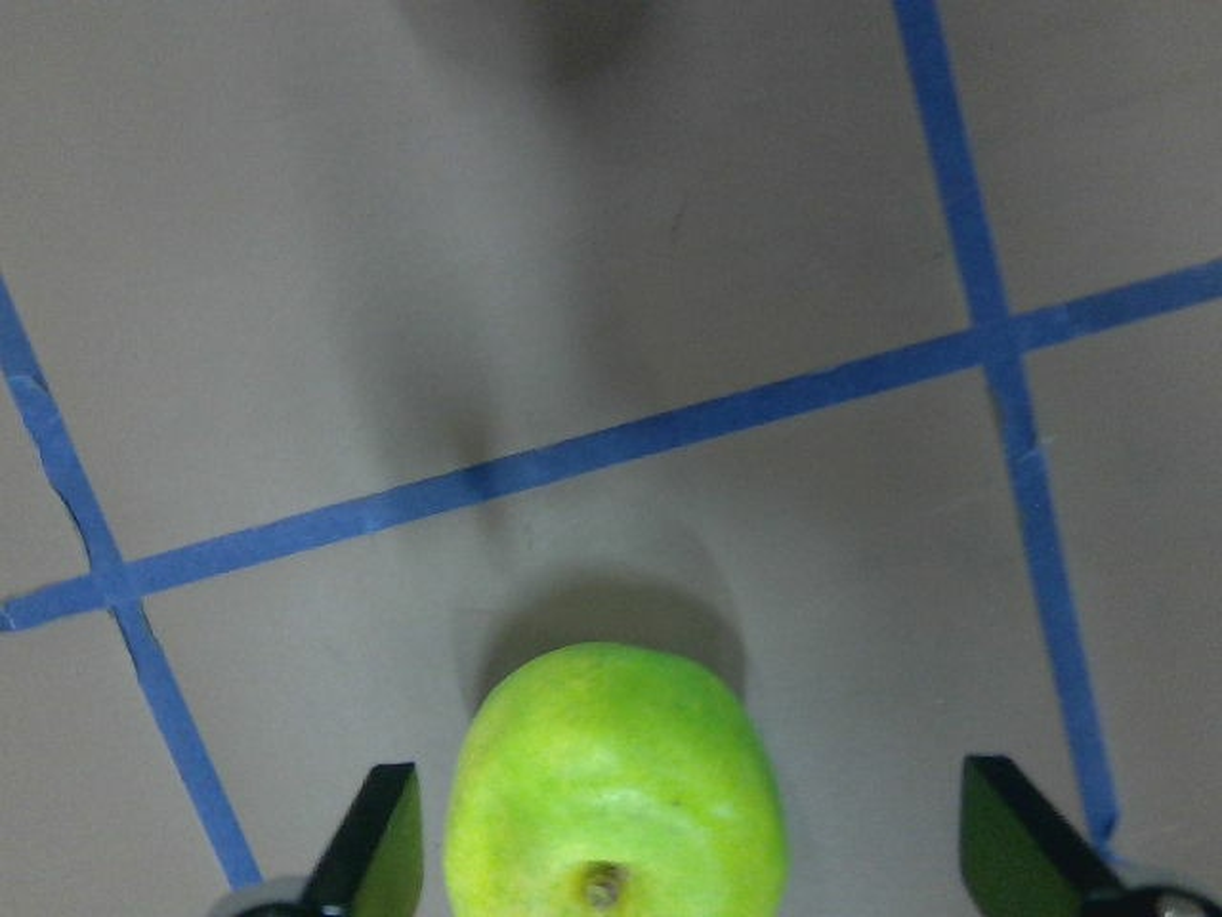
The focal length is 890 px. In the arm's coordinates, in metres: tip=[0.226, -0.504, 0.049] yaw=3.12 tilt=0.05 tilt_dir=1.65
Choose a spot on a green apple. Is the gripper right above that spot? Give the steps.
Green apple: pixel (617, 793)
Where the gripper would land: (673, 698)
Error right in the picture ≈ -0.013 m
Error up in the picture ≈ -0.013 m
Picture right, in the arm's axes = (cos(yaw), sin(yaw)) = (cos(3.12), sin(3.12)) = (-1.000, 0.022)
Picture up, in the arm's axes = (-sin(yaw), cos(yaw)) = (-0.022, -1.000)
Move = error right * picture right + error up * picture up = -0.013 * (-1.000, 0.022) + (-0.013) * (-0.022, -1.000) = (0.013, 0.013) m
New position = tip + move = (0.226, -0.504) + (0.013, 0.013) = (0.239, -0.491) m
Distance to move = sqrt(0.013^2 + 0.013^2) = 0.018 m
Lined up (within 0.02 m)? 0.018 < 0.02, so yes
